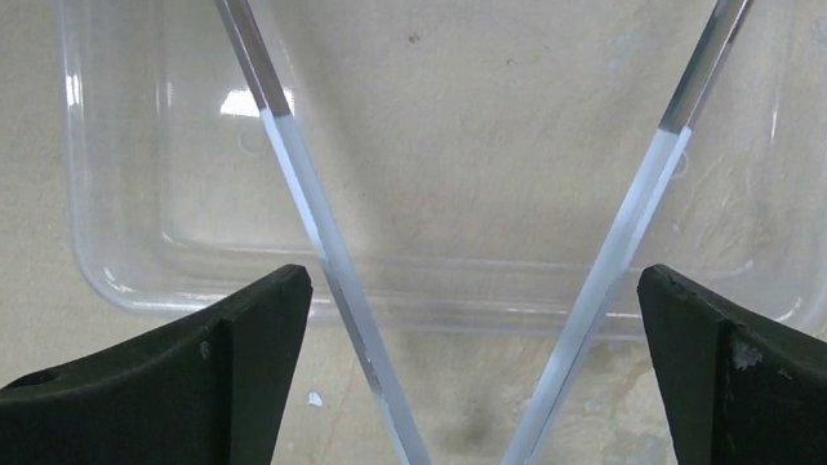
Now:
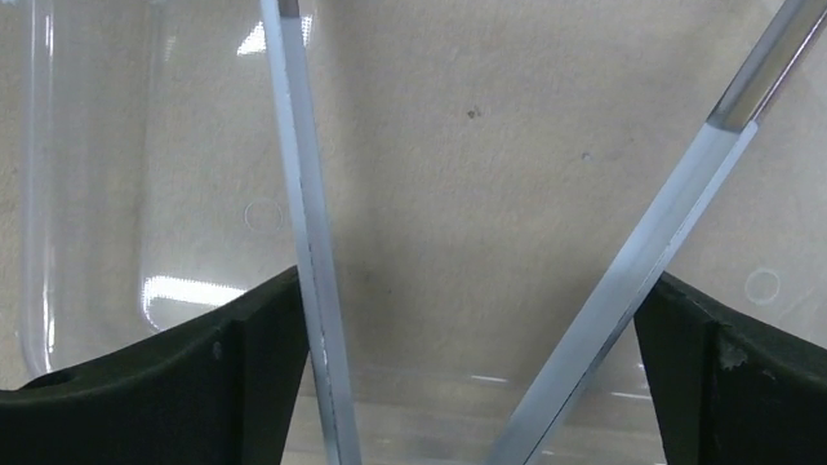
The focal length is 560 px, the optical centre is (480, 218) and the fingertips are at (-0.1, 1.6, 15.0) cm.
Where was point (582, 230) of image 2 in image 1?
[516, 125]
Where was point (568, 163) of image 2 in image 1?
[496, 70]
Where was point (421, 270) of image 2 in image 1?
[387, 174]
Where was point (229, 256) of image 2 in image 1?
[232, 178]
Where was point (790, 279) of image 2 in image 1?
[700, 149]
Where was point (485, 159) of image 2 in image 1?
[427, 75]
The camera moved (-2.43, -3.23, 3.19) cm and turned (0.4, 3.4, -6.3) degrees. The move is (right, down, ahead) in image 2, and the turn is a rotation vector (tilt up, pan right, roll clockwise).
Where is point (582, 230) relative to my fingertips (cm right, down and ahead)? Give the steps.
Match in image 1: (516, 125)
Lens distortion: small
With the camera's turn undone = (516, 125) rotated by (-0.4, -3.4, 6.3) degrees = (492, 132)
Shift in y = 132 − 230 = -98 px
Pixels from centre = 132 − 218 = -86 px
Depth = (focal length × move down − pixels from centre × move ahead) / shift = (560 × (-3.23) − (-86) × 3.19) / (-98) = (-1808.8 − (-274.34)) / (-98) = -1534.46 / (-98) = 15.7 cm
Right of the camera = (x − centre x) × depth / focal length = (582 − 480) × 15.7 / 560 = 2.9 cm
Down from the camera = (y − centre y) × depth / focal length = (230 − 218) × 15.7 / 560 = 0.3 cm
Offset = (right, down, depth) − fingertips = (2.9, 0.3, 15.7) − (-0.1, 1.6, 15.0) = (3.0, -1.3, 0.7) cm
Would the fingertips close on that exact spot? maybe
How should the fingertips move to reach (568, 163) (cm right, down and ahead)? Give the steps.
Match in image 1: (496, 70)
Lens distortion: small
With the camera's turn undone = (496, 70) rotated by (-0.4, -3.4, 6.3) degrees = (479, 75)
Shift in x = 479 − 568 = -89 px
Pixels from centre = 479 − 480 = -1 px
Depth = (focal length × move right − pixels from centre × move ahead) / shift = (560 × (-2.43) − (-1) × 3.19) / (-89) = (-1360.8 − (-3.19)) / (-89) = -1357.61 / (-89) = 15.3 cm
Right of the camera = (x − centre x) × depth / focal length = (568 − 480) × 15.3 / 560 = 2.4 cm
Down from the camera = (y − centre y) × depth / focal length = (163 − 218) × 15.3 / 560 = -1.5 cm
Offset = (right, down, depth) − fingertips = (2.4, -1.5, 15.3) − (-0.1, 1.6, 15.0) = (2.5, -3.1, 0.3) cm
Would the fingertips close on that exact spot? no
